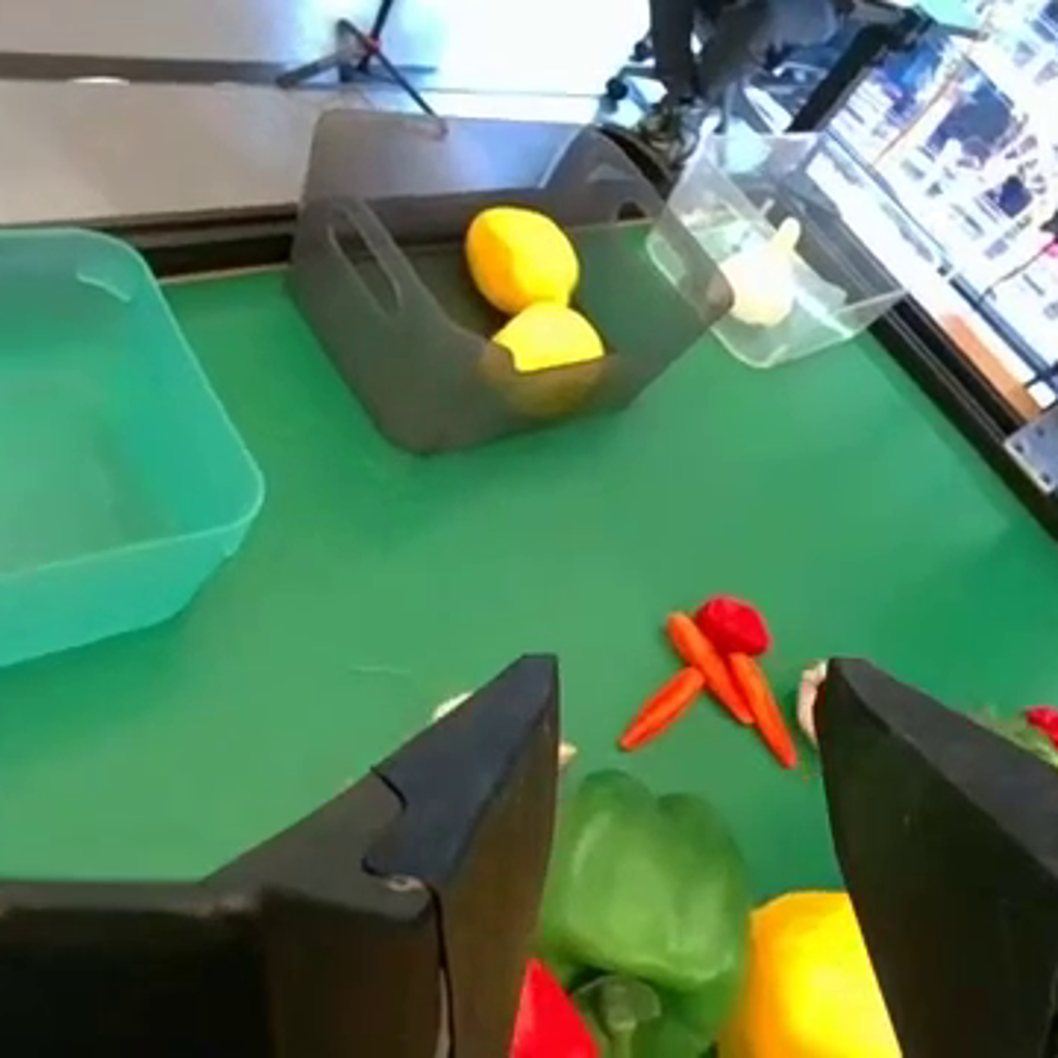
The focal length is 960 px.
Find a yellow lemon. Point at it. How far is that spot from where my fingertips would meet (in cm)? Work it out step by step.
Where the fingertips would meet: at (664, 705), depth ≈ 11.0 cm
Yellow lemon: at (524, 265), depth ≈ 49.0 cm
Forward = object depth - fingertip depth = 49.0 - 11.0 = 38.0 cm
Right of the fingertips ≈ -3.7 cm
Down from the fingertips ≈ -15.9 cm
Total distance = sqrt(forward^2 + right^2 + down^2) = sqrt(38.0^2 + (-3.7)^2 + (-15.9)^2) = 41.4 cm
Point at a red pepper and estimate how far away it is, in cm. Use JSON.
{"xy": [1053, 721], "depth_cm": 52.6}
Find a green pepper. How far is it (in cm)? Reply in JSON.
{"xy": [648, 880], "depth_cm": 28.6}
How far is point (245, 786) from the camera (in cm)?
30.9
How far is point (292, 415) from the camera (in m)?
0.41
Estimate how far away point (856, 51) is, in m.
1.99
